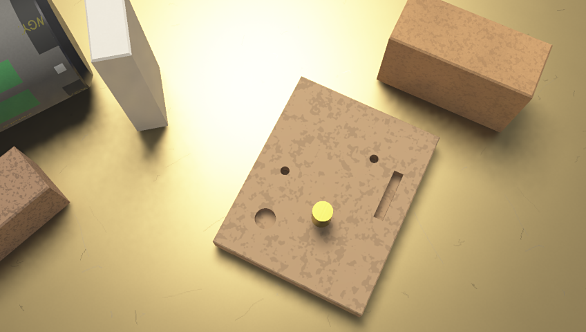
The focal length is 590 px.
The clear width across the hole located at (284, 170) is 0.4 cm.
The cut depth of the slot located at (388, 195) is 0.5 cm.
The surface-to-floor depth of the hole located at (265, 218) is 0.4 cm.
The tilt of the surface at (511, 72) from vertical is 90°.
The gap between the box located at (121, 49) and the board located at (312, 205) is 4.9 cm.
